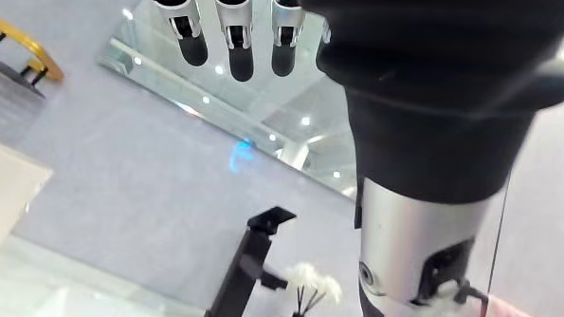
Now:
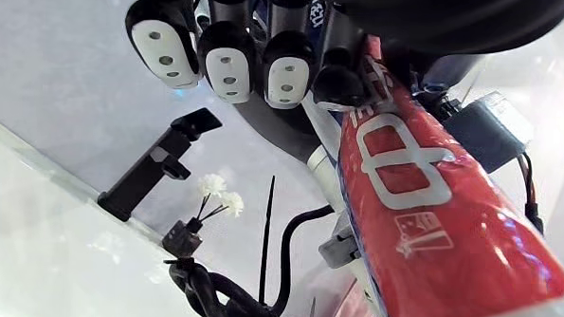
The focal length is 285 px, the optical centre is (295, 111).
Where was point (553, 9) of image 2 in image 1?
on the gripper
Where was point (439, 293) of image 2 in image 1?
on the gripper
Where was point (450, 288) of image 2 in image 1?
on the gripper
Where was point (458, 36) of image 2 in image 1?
on the gripper
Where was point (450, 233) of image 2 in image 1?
out of view
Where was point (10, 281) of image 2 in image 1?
out of view
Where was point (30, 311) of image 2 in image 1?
out of view
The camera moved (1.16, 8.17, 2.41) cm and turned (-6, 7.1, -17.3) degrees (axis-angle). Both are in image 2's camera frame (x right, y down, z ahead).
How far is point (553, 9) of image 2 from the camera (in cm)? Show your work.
In image 1: it moves with the camera, so can't triangulate
Estimated depth ≈ 5.4 cm
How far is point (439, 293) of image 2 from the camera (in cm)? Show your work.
In image 1: it moves with the camera, so can't triangulate
Estimated depth ≈ 5.7 cm
